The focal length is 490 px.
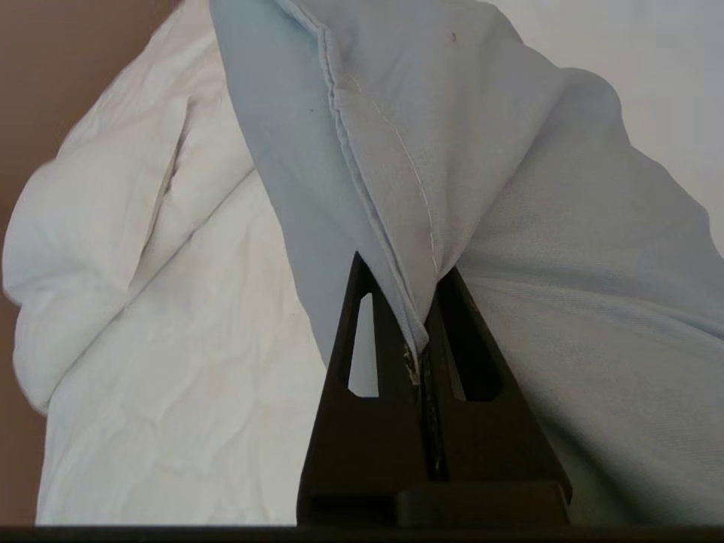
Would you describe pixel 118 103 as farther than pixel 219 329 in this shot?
Yes

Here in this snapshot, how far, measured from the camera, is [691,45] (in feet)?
1.894

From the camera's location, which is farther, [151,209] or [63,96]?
[63,96]

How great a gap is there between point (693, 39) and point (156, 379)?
3.627 feet

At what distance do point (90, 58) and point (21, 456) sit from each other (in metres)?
1.708

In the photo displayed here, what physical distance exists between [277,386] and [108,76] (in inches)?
79.95

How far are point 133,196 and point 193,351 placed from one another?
380 millimetres

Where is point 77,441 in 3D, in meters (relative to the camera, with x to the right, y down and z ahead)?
(-0.694, 0.415, 1.189)

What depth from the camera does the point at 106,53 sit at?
7.072ft

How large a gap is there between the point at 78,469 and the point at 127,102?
0.947m

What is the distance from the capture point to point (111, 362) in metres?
1.215

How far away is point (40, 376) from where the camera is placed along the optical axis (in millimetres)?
1318

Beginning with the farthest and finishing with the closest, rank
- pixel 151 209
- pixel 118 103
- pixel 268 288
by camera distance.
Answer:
pixel 118 103
pixel 151 209
pixel 268 288

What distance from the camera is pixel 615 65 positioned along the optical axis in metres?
0.631

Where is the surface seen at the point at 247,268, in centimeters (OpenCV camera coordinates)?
(-23.1, -0.7, 99.3)

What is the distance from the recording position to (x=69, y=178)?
1213mm

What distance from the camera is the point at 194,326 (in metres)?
1.042

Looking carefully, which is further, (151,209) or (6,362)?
(6,362)

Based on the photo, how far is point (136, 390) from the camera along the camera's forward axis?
109.9cm

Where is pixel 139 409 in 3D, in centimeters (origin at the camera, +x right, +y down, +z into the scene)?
(-48.8, 30.1, 106.8)

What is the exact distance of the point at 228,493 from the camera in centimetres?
80.7

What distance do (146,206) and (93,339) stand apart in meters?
0.447

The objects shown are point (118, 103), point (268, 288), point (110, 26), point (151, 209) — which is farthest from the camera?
point (110, 26)
